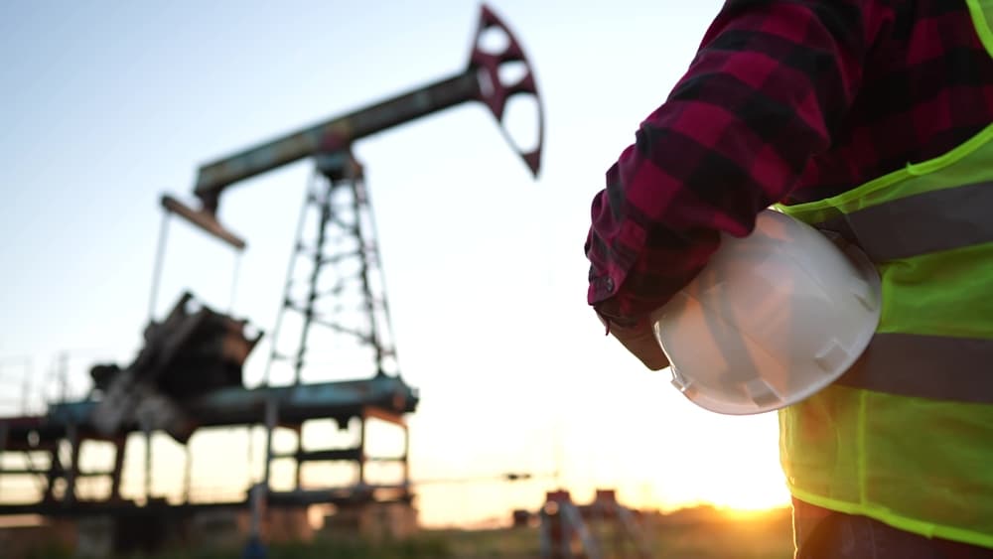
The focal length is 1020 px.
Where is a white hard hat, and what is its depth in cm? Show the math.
Position in the image: (770, 319)
Edges: (672, 374), (869, 261)
Size in pixels = sqrt((869 - 672)^2 + (374 - 261)^2) = 227 px
Actual size ≈ 23.0 cm
Depth = focal length * actual size / size in pixels = 1020 * 23.0 / 227 = 103.3 cm
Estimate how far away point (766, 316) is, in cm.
103.0
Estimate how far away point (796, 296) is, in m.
1.026
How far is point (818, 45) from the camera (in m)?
0.875
